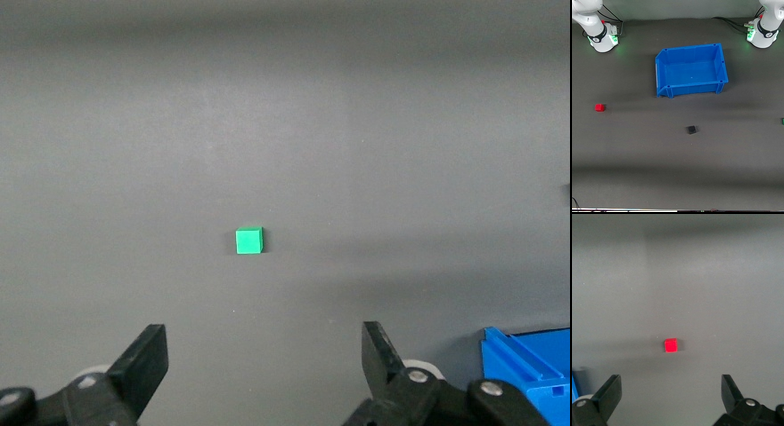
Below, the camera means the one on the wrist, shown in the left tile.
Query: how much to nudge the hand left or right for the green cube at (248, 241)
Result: 51 millimetres left
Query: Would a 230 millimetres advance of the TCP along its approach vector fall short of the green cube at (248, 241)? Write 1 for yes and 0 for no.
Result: 1
